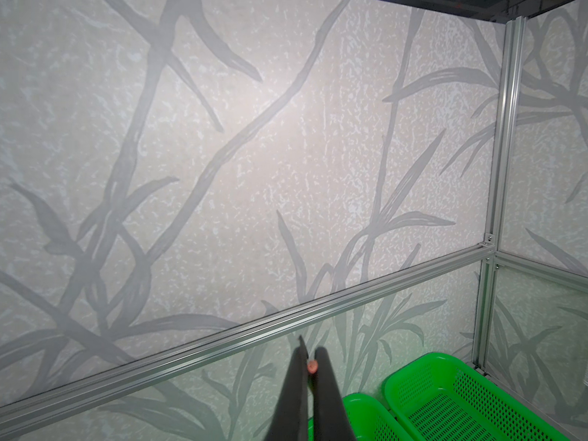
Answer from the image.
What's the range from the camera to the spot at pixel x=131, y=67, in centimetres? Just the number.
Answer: 35.6
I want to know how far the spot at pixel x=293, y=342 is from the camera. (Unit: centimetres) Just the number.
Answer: 55.2
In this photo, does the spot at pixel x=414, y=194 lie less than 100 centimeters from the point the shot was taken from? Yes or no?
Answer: Yes
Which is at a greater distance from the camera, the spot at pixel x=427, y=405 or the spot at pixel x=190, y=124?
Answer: spot at pixel x=427, y=405
